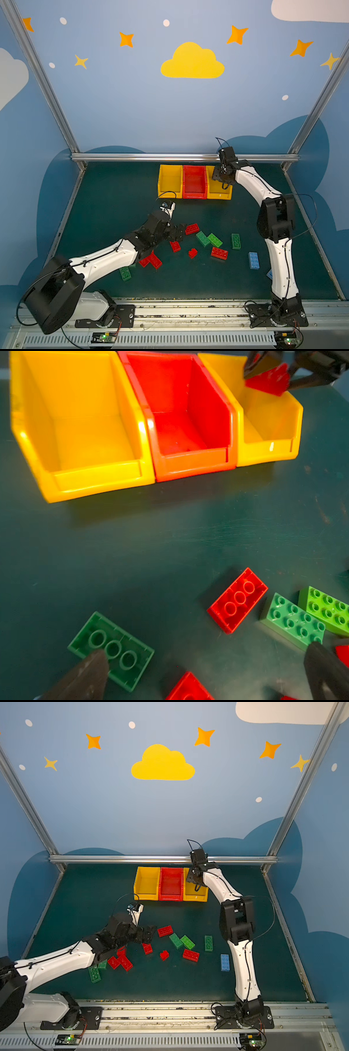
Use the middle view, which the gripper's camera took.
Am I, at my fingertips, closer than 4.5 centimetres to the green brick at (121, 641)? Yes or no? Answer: No
